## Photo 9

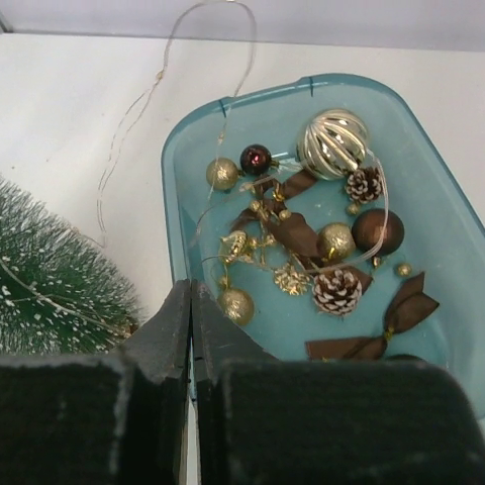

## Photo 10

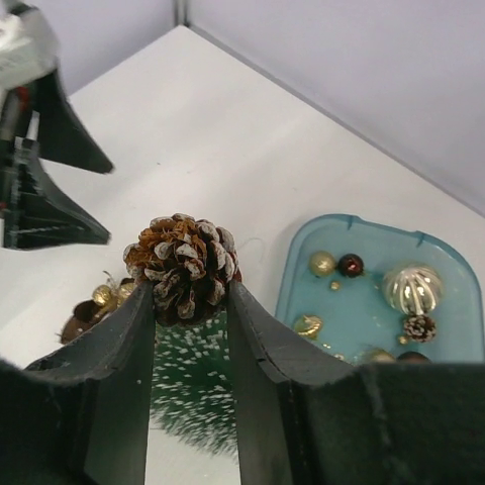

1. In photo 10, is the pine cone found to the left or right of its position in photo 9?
left
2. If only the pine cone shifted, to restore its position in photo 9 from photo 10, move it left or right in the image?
right
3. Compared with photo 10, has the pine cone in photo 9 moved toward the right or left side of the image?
right
